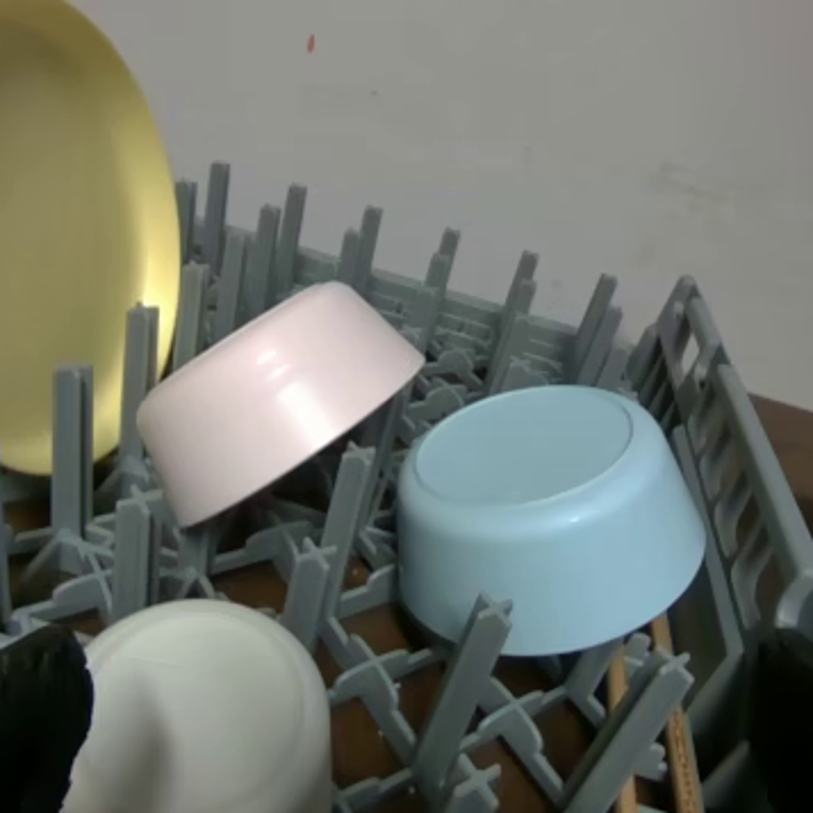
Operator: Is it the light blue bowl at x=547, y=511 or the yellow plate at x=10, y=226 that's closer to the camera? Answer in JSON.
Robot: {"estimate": "light blue bowl"}
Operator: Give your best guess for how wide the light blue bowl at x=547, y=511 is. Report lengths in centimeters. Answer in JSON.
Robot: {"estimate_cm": 10.7}
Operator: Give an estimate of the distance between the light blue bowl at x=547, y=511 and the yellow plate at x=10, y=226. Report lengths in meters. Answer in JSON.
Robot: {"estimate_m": 0.239}
